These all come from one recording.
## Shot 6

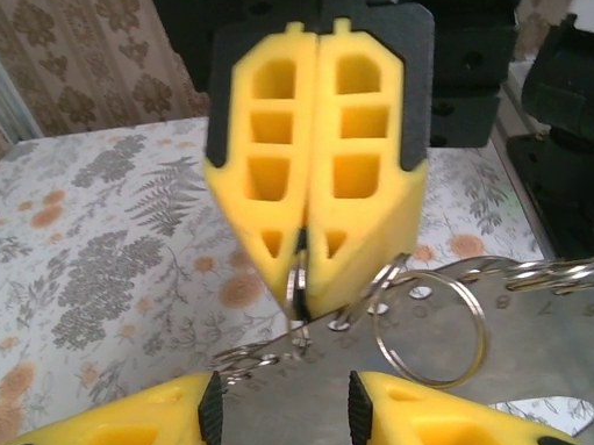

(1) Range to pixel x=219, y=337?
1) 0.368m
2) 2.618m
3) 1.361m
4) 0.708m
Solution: 1) 0.368m
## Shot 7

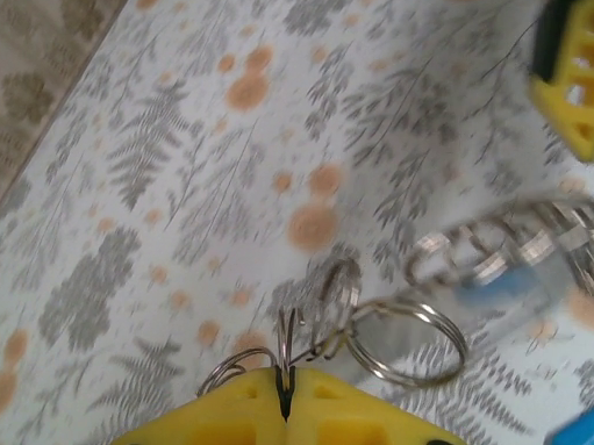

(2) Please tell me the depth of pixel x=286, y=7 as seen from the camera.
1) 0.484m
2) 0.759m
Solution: 1) 0.484m
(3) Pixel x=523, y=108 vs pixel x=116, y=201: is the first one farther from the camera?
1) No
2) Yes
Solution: 1) No
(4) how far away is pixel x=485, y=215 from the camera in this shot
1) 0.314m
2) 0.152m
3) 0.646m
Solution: 1) 0.314m
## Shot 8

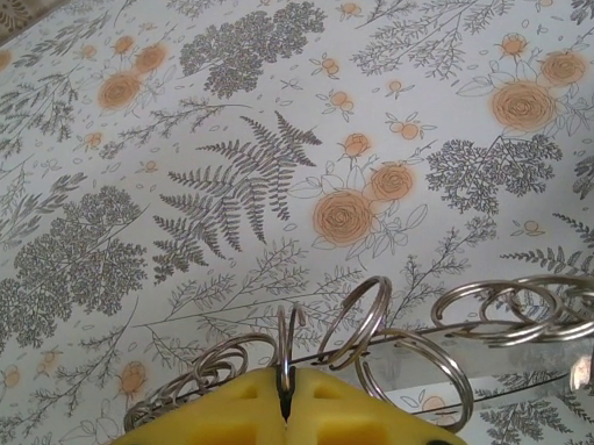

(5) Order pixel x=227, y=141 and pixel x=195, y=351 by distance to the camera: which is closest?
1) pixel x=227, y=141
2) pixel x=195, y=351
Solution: 2) pixel x=195, y=351
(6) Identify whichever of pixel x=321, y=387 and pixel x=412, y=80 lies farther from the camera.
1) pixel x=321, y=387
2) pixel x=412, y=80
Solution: 2) pixel x=412, y=80
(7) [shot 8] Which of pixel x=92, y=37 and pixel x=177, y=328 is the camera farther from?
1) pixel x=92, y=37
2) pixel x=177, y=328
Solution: 1) pixel x=92, y=37
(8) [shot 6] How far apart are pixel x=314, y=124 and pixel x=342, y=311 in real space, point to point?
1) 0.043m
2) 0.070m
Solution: 1) 0.043m
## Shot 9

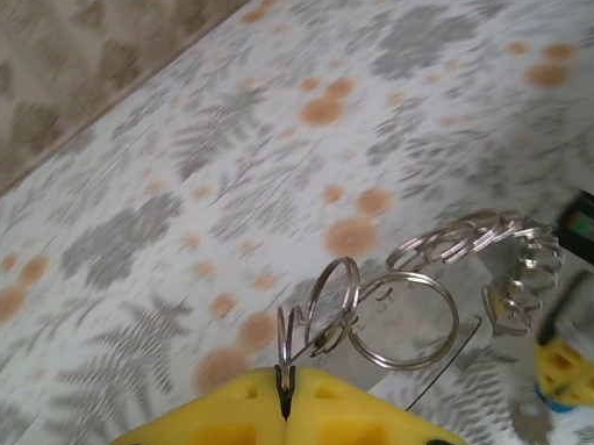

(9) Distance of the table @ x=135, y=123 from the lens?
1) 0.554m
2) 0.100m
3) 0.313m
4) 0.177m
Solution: 1) 0.554m
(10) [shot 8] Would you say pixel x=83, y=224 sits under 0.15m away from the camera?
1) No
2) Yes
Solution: 1) No
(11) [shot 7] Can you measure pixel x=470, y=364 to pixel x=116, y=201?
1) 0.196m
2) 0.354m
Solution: 2) 0.354m
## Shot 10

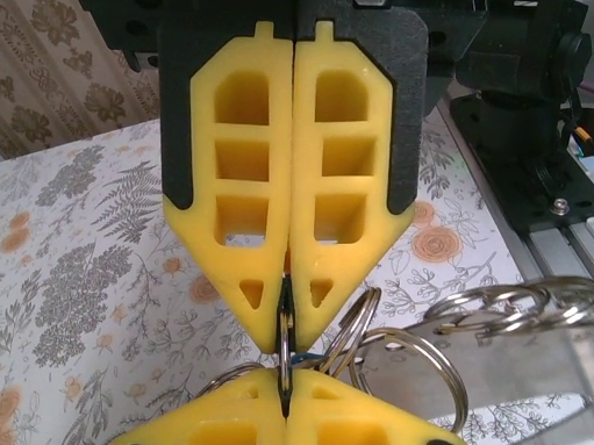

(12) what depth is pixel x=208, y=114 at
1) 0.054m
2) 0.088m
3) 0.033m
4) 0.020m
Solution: 2) 0.088m
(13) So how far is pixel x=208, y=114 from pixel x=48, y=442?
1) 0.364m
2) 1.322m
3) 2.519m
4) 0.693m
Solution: 1) 0.364m
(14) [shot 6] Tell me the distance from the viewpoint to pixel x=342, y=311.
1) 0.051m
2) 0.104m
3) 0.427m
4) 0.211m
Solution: 2) 0.104m
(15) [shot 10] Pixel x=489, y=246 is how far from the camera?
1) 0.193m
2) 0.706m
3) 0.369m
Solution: 3) 0.369m
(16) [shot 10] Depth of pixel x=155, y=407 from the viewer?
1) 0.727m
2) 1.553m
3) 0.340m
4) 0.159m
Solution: 3) 0.340m
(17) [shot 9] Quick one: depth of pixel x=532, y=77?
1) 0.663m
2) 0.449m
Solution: 2) 0.449m
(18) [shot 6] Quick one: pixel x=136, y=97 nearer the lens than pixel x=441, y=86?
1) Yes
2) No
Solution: 2) No
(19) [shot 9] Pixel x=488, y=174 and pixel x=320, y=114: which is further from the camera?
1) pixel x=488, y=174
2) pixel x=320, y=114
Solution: 2) pixel x=320, y=114
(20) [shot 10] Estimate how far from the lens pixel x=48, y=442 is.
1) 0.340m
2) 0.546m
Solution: 1) 0.340m
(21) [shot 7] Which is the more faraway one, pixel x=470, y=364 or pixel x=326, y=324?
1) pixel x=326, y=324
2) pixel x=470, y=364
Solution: 1) pixel x=326, y=324
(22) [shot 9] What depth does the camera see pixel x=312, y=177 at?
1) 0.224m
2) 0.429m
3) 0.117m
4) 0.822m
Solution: 2) 0.429m
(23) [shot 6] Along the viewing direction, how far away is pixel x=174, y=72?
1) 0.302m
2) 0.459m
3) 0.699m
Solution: 3) 0.699m
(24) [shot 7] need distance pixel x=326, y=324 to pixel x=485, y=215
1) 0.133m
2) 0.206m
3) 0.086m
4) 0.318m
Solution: 1) 0.133m
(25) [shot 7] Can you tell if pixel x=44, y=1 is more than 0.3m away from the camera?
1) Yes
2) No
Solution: 1) Yes
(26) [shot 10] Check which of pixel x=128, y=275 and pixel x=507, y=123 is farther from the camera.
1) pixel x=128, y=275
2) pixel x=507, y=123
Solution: 1) pixel x=128, y=275
